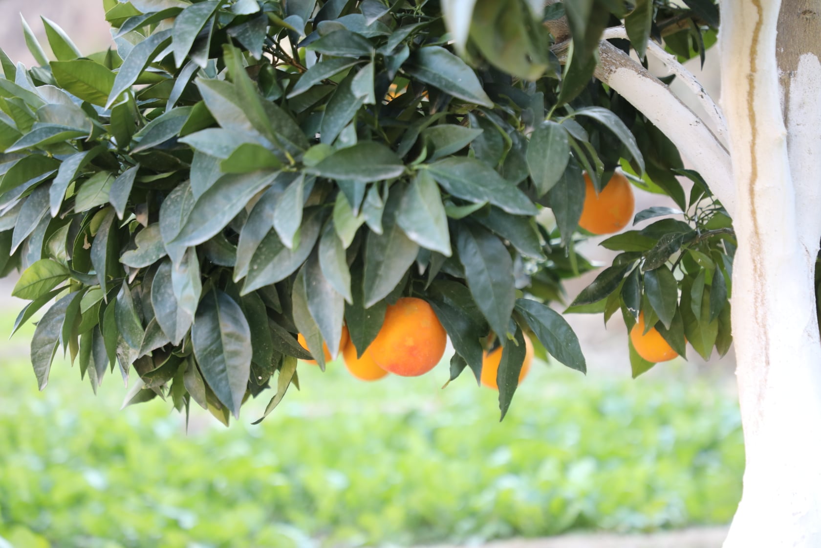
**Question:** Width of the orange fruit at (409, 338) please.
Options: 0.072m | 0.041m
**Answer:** 0.072m

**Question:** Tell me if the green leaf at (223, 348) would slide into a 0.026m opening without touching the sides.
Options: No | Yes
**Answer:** No

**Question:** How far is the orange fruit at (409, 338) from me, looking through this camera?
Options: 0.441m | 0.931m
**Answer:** 0.931m

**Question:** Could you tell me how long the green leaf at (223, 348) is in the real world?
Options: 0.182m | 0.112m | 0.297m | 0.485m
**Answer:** 0.112m

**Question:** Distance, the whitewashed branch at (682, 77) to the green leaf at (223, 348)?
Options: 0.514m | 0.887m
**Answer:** 0.514m

